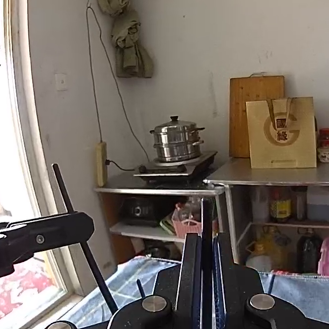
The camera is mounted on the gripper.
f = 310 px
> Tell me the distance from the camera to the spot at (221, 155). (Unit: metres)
I'd say 1.73 m.
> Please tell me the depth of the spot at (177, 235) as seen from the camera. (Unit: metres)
1.48 m, roughly.
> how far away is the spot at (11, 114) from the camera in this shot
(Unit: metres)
That's 1.39 m.
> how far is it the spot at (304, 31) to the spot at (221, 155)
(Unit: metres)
About 0.83 m apart.
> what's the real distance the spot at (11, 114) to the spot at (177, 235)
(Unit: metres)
My estimate is 1.04 m.
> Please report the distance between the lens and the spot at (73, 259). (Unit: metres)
The depth is 1.51 m.
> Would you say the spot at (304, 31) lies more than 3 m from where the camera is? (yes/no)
no
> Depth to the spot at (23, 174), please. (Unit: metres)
I'd estimate 1.44 m.
